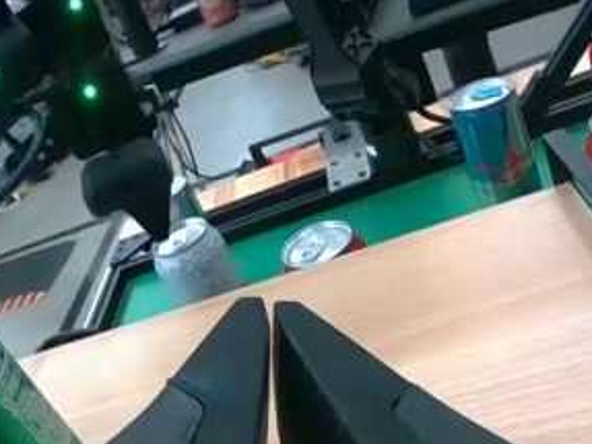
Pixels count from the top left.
What depth does the camera see pixel 56,366 at? -> 17.3 inches
What's the distance to pixel 100,238 from the camera position? -> 122.9 inches
Nearer to camera: pixel 326,25, or pixel 44,374? -> Pixel 44,374
What's the front-to-back distance from pixel 566,385 to pixel 498,160, relative to the camera? -> 11.3 inches
Pixel 232,434 — depth? -> 2.5 inches
